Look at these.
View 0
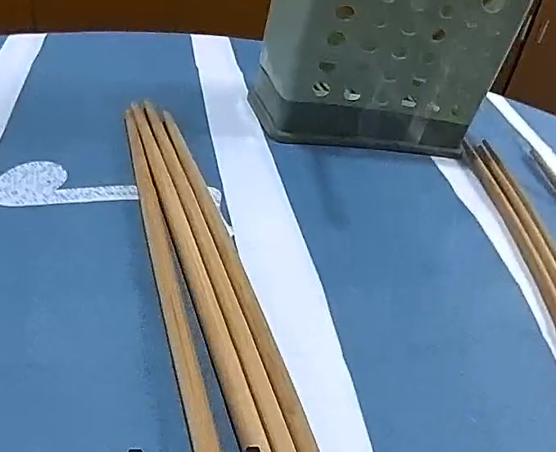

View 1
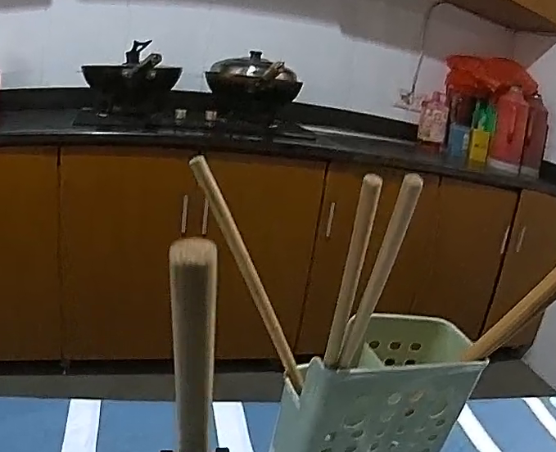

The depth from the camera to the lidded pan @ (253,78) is 1580mm.
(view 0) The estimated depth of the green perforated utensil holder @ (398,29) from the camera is 236mm.
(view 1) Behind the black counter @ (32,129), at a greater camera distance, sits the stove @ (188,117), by 309mm.
